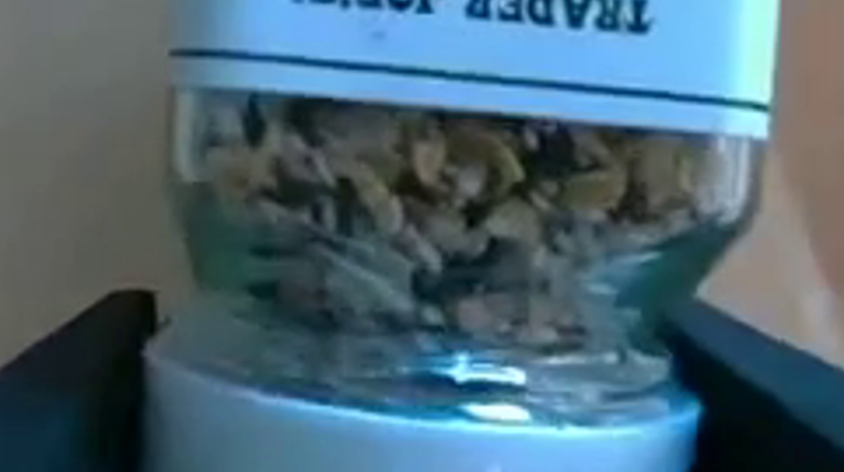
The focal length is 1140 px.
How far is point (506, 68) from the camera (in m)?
0.079
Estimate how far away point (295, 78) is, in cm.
7.9
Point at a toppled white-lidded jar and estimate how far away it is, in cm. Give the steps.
Position in the image: (474, 22)
Edge pixels: (179, 19), (772, 66)
Apparent size = sqrt((772 - 179)^2 + (66 - 19)^2) = 595 px
True size ≈ 4.2 cm
Depth = focal length * true size / apparent size = 1140 * 4.2 / 595 = 8.0 cm
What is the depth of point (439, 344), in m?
0.081
